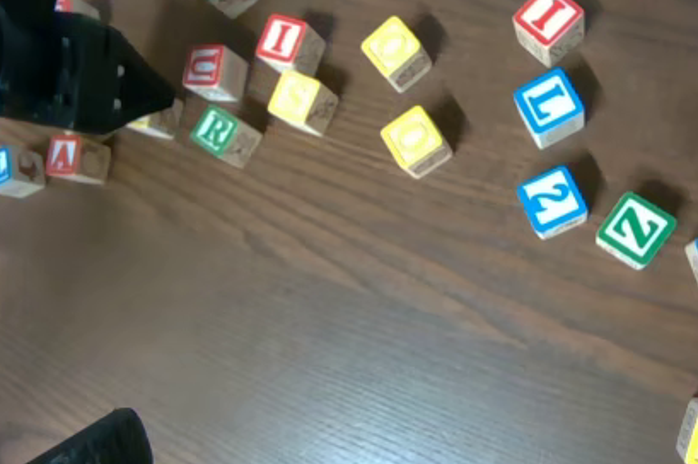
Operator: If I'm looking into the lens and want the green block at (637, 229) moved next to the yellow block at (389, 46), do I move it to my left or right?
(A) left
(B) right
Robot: (B)
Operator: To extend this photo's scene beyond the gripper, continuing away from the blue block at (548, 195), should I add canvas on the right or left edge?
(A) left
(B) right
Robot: (A)
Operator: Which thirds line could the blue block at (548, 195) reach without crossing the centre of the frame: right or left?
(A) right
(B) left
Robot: (A)
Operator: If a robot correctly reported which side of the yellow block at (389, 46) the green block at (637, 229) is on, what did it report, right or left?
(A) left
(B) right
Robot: (B)
